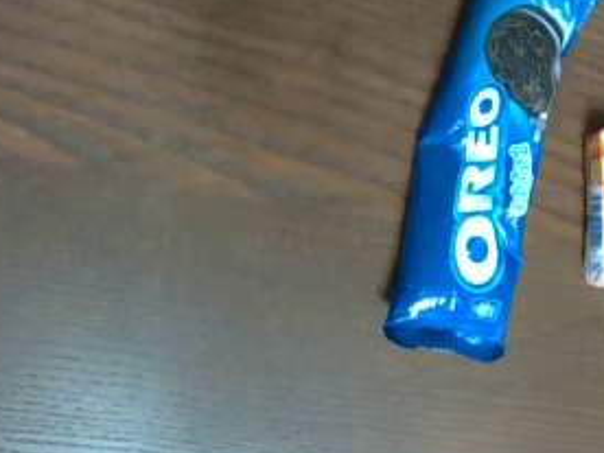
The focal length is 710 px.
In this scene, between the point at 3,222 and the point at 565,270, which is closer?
the point at 3,222

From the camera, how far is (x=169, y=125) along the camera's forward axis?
1.045ft

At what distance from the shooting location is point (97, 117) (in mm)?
316

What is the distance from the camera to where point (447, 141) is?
311 millimetres

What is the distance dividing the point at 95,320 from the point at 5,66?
0.352 ft

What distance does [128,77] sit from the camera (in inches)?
12.46

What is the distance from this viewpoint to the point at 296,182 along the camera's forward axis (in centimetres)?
32.4

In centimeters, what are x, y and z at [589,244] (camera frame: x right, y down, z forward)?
(13.8, 0.8, 32.4)

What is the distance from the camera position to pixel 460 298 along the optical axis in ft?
1.00

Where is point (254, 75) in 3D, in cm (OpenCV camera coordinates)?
(-1.9, -6.5, 32.2)

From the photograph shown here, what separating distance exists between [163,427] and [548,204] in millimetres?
207

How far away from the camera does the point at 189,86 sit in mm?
319

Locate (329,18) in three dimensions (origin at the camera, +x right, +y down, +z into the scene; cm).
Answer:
(1.4, -9.2, 32.5)

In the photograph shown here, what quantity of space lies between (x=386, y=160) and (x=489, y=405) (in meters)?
0.13

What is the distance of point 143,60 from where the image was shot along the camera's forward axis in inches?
12.48

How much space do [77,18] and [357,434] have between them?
0.706 ft

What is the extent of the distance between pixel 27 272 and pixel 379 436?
168 mm

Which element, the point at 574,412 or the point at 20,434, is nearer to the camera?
the point at 20,434

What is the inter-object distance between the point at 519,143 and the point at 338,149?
0.08 metres

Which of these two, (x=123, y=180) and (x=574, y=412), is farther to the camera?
(x=574, y=412)

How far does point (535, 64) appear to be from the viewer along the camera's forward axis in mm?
301
